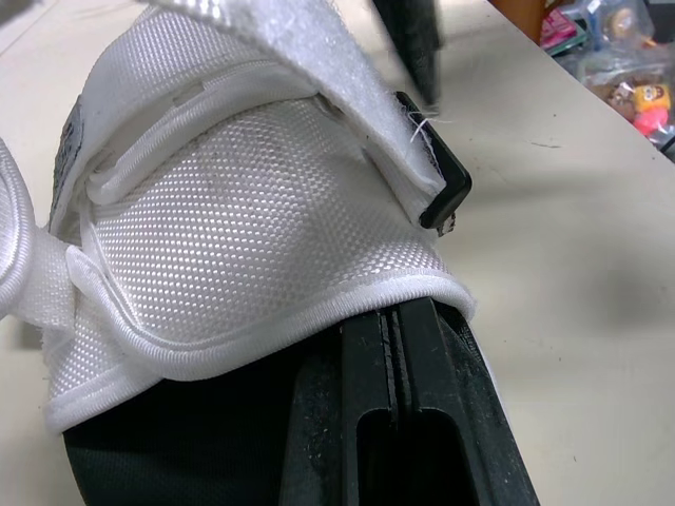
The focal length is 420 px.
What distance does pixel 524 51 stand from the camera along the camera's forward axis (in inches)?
8.44

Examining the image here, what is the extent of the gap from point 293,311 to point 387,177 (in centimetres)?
3.9

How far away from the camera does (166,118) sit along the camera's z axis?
94 mm

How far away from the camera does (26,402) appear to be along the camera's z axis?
10.9cm

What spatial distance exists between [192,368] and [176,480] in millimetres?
31

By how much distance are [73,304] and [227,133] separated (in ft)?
0.197

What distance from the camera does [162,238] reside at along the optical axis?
0.297 ft

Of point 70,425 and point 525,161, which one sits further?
point 525,161

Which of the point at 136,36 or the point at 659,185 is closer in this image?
the point at 136,36

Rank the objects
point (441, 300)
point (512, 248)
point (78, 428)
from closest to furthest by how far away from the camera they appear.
point (441, 300) < point (78, 428) < point (512, 248)

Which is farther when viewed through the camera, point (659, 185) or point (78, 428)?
point (659, 185)

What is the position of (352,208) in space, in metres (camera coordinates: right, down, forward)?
(0.003, -0.009, 0.079)

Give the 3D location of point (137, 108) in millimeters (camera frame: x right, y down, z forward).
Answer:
(-46, -34, 94)

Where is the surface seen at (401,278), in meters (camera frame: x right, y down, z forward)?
(0.011, 0.004, 0.070)

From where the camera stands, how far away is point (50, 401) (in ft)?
0.322

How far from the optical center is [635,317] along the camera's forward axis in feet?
0.348

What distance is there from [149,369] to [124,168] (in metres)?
0.048

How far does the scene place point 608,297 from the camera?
4.36 inches

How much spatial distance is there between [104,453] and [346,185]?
0.272ft

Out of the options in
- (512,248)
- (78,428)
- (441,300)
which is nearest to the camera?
(441,300)

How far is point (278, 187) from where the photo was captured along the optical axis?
3.23 inches

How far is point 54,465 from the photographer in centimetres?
9.5
